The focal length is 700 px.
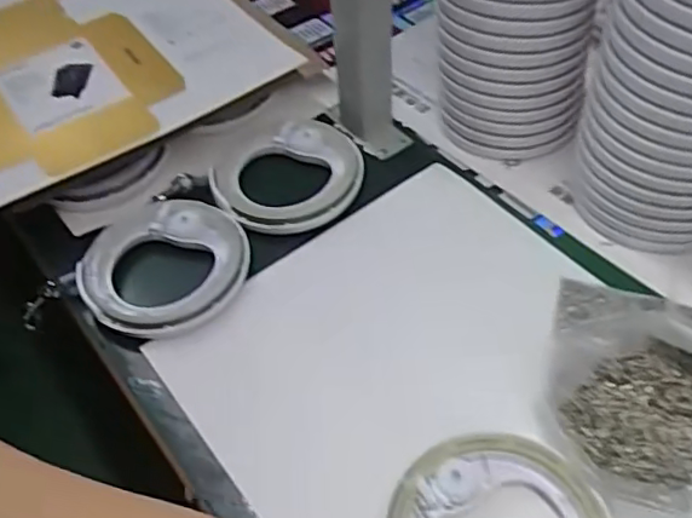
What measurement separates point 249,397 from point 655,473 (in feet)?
0.948

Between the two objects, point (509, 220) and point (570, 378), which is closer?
point (570, 378)

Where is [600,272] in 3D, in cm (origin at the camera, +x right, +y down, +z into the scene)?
(20.1, 1.1, 55.5)

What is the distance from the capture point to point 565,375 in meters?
0.476

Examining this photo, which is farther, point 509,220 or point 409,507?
point 509,220

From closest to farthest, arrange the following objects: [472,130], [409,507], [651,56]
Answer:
1. [409,507]
2. [651,56]
3. [472,130]

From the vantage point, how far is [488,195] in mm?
624

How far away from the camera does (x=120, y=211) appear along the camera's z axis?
0.620 m

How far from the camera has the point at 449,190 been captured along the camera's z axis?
620 mm

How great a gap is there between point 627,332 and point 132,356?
0.357 m

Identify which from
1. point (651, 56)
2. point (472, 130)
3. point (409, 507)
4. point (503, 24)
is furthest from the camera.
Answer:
point (472, 130)

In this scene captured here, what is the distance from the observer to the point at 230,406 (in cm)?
53.9

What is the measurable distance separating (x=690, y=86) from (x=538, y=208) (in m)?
0.190

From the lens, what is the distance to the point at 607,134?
0.541m

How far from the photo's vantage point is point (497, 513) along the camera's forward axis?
0.440 meters

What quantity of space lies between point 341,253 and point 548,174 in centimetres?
20.4

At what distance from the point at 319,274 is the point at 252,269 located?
58mm

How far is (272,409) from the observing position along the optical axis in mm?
548

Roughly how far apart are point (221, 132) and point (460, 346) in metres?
0.304

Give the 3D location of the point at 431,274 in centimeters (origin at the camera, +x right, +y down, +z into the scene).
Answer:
(7.1, 1.3, 58.6)

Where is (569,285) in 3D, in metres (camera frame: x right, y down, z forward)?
(0.172, 0.020, 0.541)

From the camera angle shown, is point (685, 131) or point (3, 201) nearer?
point (685, 131)

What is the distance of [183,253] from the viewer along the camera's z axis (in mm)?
587
